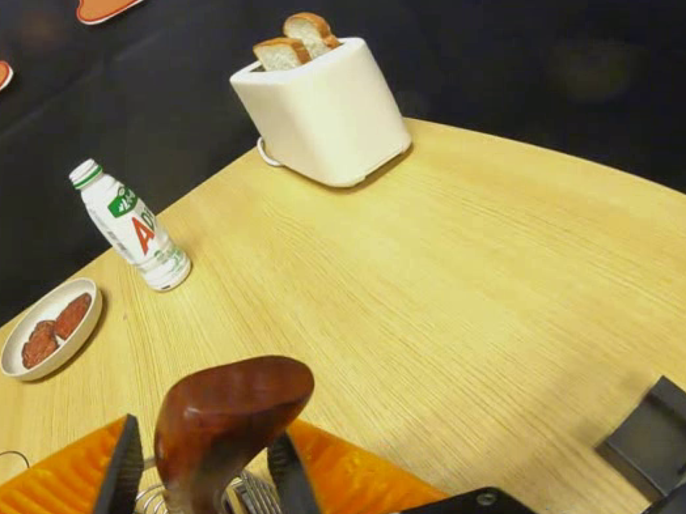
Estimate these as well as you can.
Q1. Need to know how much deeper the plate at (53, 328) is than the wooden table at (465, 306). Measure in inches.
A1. About 8 in.

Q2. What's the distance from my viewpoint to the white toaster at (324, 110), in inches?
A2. About 15 in.

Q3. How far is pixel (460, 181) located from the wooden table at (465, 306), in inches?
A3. About 7 in.

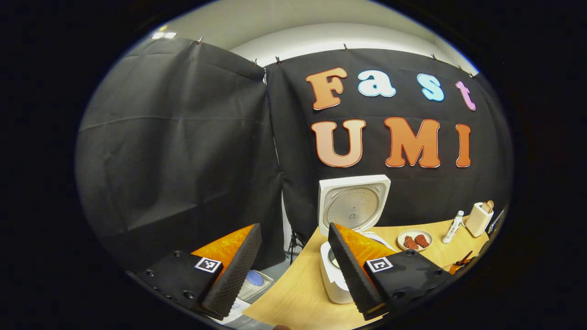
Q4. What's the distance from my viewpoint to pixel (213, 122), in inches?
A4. About 23 in.

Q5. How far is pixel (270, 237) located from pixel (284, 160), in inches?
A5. About 25 in.

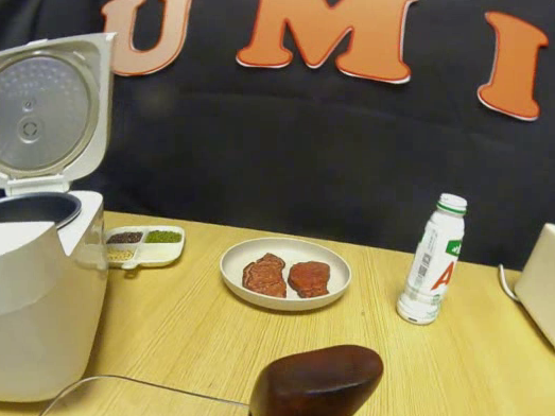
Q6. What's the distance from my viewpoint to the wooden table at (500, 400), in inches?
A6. About 10 in.

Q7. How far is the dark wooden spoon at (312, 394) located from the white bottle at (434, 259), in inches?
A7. About 15 in.

